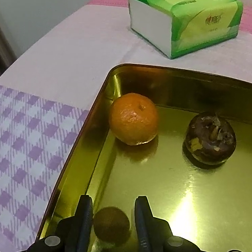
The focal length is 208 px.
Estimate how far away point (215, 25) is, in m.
0.20
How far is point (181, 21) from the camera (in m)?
0.18
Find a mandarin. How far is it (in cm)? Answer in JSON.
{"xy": [133, 118], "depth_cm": 14.9}
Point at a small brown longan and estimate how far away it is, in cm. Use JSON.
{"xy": [112, 224], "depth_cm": 14.5}
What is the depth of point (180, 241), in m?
0.07
